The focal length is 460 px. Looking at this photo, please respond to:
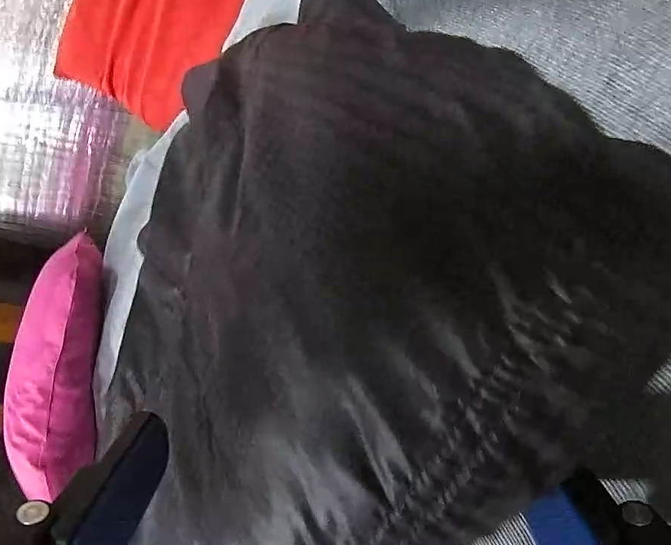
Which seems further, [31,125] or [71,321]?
[31,125]

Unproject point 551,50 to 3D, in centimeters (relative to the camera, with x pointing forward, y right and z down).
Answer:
(10.9, 6.0, -6.2)

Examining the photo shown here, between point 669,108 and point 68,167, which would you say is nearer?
point 669,108

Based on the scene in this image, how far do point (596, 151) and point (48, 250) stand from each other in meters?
1.075

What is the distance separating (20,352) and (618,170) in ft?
2.112

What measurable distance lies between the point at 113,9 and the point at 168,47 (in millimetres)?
132

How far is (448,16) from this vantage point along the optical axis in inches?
5.87

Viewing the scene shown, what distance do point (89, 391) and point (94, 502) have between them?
1.873 ft

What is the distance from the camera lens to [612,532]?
0.202 ft

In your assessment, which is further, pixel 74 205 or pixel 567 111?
pixel 74 205

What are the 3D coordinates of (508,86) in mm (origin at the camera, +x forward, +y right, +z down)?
(109, 45, -49)

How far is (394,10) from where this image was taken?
17.9 cm

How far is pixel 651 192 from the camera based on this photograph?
0.260 feet

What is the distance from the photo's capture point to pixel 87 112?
74.7cm

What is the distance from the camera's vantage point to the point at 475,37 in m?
0.137

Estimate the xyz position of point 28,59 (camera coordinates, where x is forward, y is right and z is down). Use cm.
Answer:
(61.7, -53.1, -37.6)

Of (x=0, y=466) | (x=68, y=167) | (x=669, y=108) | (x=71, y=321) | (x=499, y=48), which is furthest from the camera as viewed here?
(x=68, y=167)

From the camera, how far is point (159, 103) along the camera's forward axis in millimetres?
579

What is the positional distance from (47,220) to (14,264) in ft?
0.459

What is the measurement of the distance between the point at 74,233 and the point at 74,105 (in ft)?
0.997

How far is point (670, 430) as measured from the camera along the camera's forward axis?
0.249 ft

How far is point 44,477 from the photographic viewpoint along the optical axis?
0.477 meters

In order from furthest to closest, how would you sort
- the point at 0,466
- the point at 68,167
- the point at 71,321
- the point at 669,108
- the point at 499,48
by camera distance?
the point at 68,167, the point at 0,466, the point at 71,321, the point at 499,48, the point at 669,108
